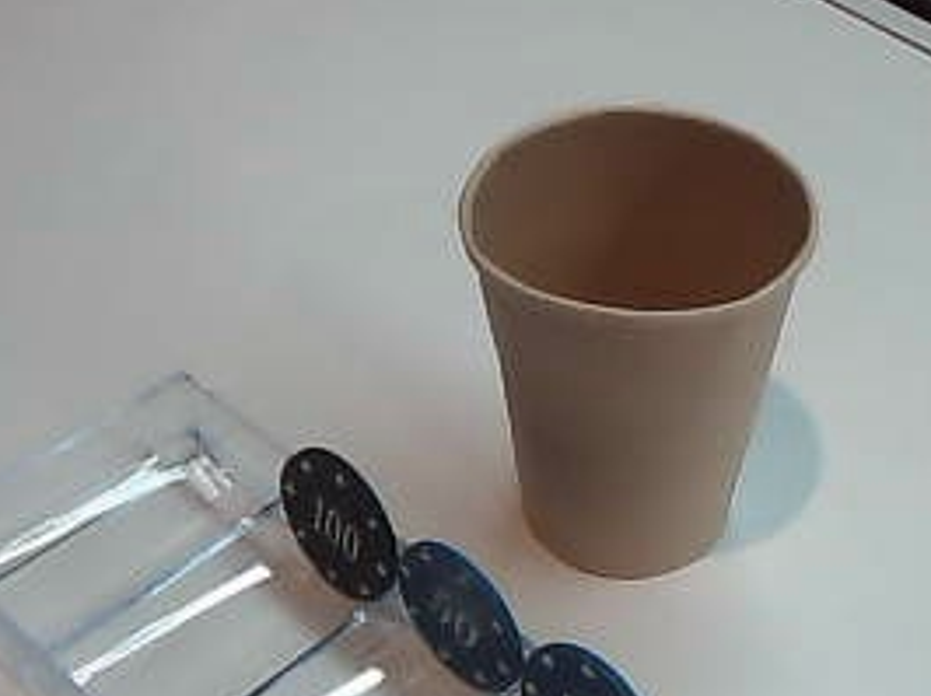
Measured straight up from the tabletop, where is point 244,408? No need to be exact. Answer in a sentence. Its height is 0cm.
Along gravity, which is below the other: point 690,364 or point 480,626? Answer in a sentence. Point 480,626 is lower.
